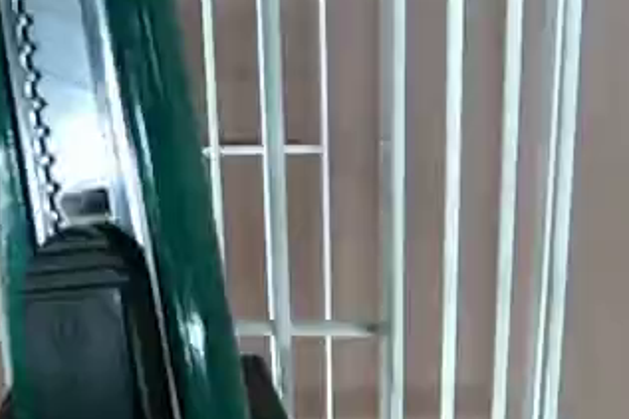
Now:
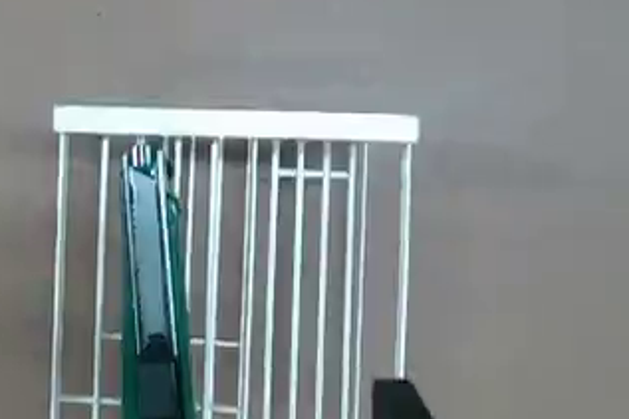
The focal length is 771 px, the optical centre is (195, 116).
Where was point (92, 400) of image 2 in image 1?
hidden
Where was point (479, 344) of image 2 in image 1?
out of view
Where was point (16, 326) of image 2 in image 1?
out of view
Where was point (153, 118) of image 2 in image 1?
out of view
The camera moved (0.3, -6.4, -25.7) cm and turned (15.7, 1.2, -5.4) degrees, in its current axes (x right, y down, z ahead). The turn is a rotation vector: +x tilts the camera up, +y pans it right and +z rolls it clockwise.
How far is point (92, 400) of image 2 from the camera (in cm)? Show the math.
Match in image 1: hidden, so can't triangulate
Depth by eye ≈ 52.9 cm
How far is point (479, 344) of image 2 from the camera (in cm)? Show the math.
Match in image 1: out of view, so can't triangulate
Depth by eye ≈ 53.4 cm
